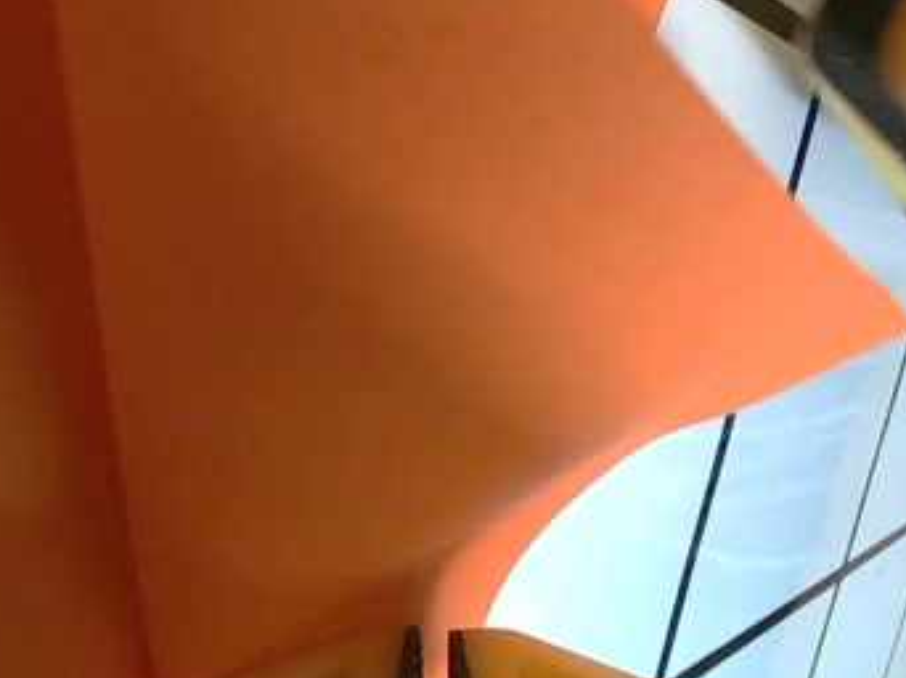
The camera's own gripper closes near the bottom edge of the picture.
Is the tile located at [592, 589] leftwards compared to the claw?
no

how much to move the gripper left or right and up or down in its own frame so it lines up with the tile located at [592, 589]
right by 2.0cm; down by 2.1cm

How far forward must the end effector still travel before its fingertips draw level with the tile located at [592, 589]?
3.4cm

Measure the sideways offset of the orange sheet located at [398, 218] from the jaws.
left by 0.3cm

